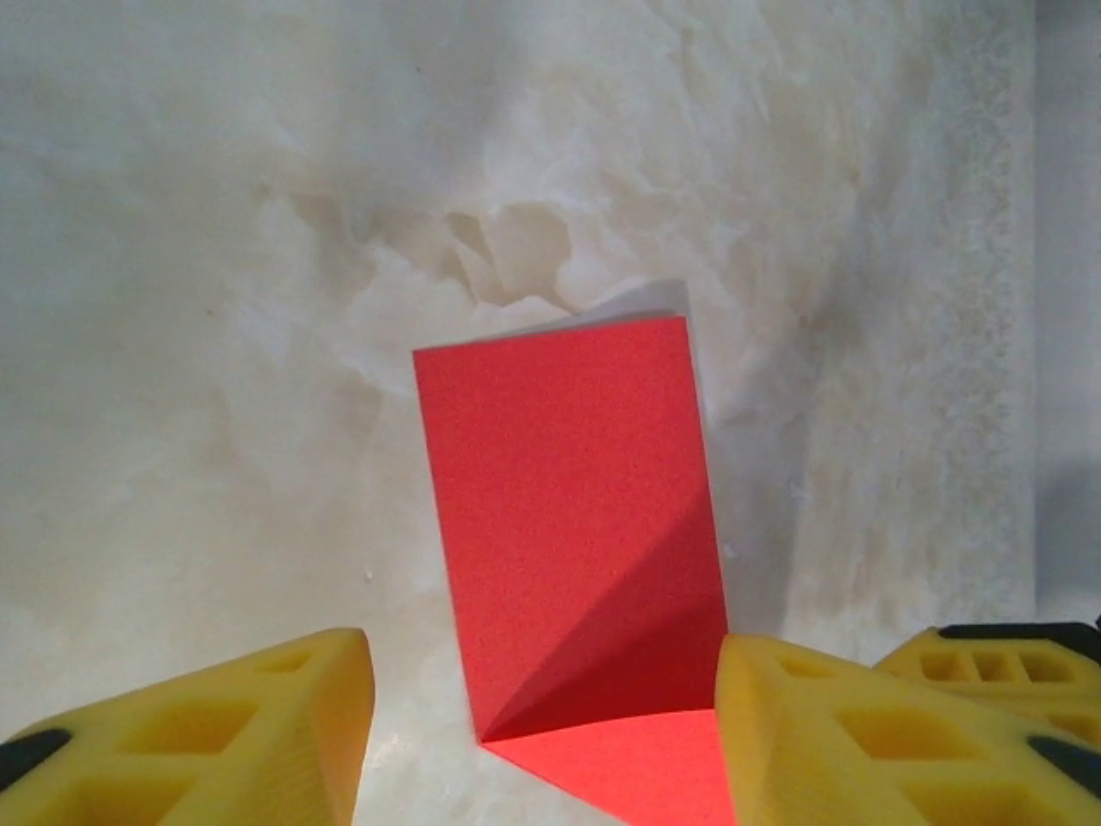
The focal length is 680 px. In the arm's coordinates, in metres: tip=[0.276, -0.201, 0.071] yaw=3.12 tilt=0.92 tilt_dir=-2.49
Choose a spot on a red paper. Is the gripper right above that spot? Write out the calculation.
Red paper: pixel (568, 463)
Spot straight below the gripper: (337, 602)
Gap right in the image: about 0.064 m
Gap up in the image: about 0.027 m
Image right, in the arm's axes = (cos(yaw), sin(yaw)) = (cos(3.12), sin(3.12)) = (-1.000, 0.022)
Image up, in the arm's axes = (-sin(yaw), cos(yaw)) = (-0.022, -1.000)
Move = gap right * image right + gap up * image up = 0.064 * (-1.000, 0.022) + 0.027 * (-0.022, -1.000) = (-0.065, -0.026) m
Target = tip + move = (0.276, -0.201) + (-0.065, -0.026) = (0.211, -0.227) m
Length of the move = sqrt((-0.065)^2 + (-0.026)^2) = 0.070 m
Lined up (within 0.02 m)? 0.070 >= 0.02, so no
